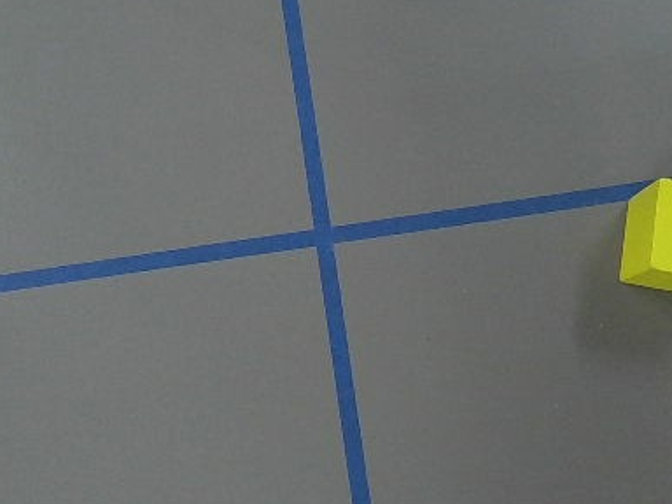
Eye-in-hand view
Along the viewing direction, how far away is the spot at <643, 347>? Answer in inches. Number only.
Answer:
18.0
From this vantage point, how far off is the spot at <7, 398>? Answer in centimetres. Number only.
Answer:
46.5
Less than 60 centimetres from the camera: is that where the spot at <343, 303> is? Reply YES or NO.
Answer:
YES.
